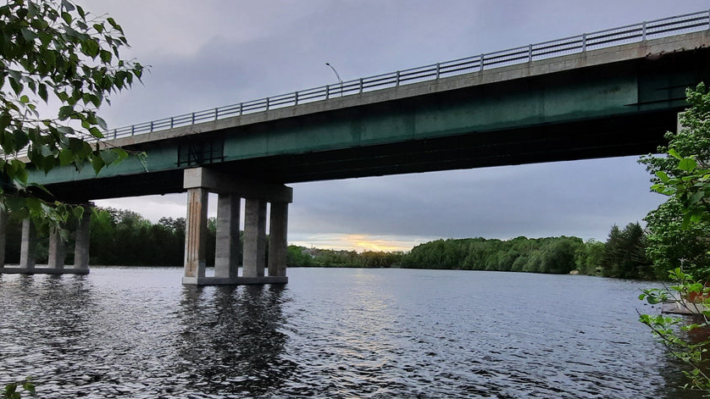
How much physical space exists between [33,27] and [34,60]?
151 mm

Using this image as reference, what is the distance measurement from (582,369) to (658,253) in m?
7.75

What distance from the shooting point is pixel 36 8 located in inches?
102

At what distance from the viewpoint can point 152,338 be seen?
19572mm

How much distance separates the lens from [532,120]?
88.8 ft

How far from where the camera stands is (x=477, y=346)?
772 inches

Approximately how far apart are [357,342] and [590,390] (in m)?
9.71

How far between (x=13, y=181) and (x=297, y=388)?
1094cm

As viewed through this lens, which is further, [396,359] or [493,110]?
[493,110]

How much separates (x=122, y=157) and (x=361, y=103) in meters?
31.2

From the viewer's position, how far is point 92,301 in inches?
1344

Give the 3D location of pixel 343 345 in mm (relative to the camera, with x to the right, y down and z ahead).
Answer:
(-364, 5778, 19078)

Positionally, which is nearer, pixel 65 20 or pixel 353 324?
pixel 65 20

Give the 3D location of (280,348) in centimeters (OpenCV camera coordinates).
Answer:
(-264, 553, 1803)

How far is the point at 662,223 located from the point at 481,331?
9757 millimetres

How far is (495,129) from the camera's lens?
93.5ft

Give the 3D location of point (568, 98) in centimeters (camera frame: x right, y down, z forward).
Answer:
(1156, -535, 2582)

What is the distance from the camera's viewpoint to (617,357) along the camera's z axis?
17.0 meters

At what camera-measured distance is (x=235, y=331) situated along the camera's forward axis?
71.0 feet

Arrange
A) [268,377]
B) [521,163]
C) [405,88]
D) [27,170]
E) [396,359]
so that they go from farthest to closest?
1. [521,163]
2. [405,88]
3. [396,359]
4. [268,377]
5. [27,170]

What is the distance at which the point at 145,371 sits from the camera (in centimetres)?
1406

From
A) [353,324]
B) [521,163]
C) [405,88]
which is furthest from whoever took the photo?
[521,163]

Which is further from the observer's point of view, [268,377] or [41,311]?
[41,311]
